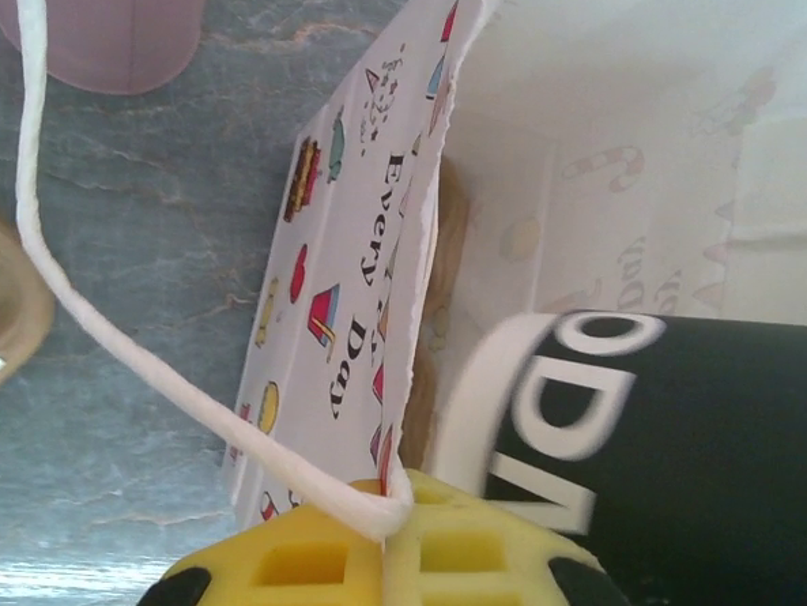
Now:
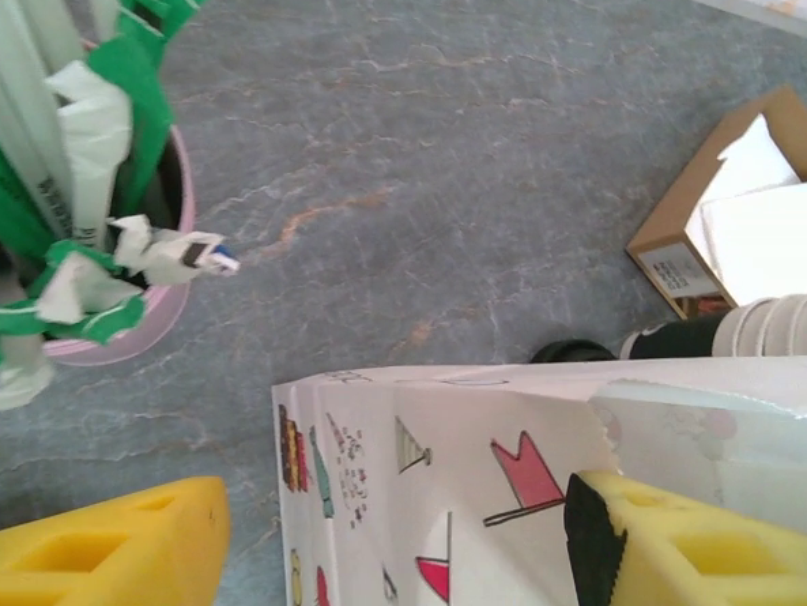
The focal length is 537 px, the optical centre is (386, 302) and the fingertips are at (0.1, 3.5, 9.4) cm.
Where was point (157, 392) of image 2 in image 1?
[140, 138]
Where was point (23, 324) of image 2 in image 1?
out of view
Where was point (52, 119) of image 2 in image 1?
out of view
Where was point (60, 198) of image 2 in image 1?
out of view
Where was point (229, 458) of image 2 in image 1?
[198, 224]
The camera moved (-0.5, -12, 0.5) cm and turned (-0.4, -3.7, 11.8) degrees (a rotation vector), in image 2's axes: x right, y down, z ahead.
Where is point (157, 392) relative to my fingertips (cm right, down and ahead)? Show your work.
Same point in image 1: (140, 138)
Lens distortion: small
With the camera's turn undone = (140, 138) rotated by (0.4, 3.7, -11.8) degrees = (153, 188)
Disparity in y = 188 - 392 = -204 px
Pixels from centre = 188 - 302 = -114 px
Depth = (focal length × move down - pixels from centre × move ahead) / disparity = (537 × (-12) - (-114) × 0.5) / (-204) = (-6444 - (-57)) / (-204) = -6387 / (-204) = 31.3 cm
Right of the camera ≈ -13.5 cm
Down from the camera ≈ 5.3 cm
From the fingertips = (right, down, depth) - fingertips = (-13.5, 5.3, 31.3) - (0.1, 3.5, 9.4) = (-13.6, 1.8, 21.9) cm
Would closing now pinch that exact spot? no
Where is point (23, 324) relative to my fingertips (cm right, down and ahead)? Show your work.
Same point in image 1: out of view, so can't triangulate
Depth ≈ 11.3 cm
Right of the camera = (x - centre x) × depth / focal length = (23 - 386) × 11.3 / 537 = -7.6 cm
Down from the camera = (y - centre y) × depth / focal length = (324 - 302) × 11.3 / 537 = 0.5 cm
From the fingertips = (right, down, depth) - fingertips = (-7.6, 0.5, 11.3) - (0.1, 3.5, 9.4) = (-7.7, -3.0, 1.9) cm
Would closing now pinch that exact spot? no
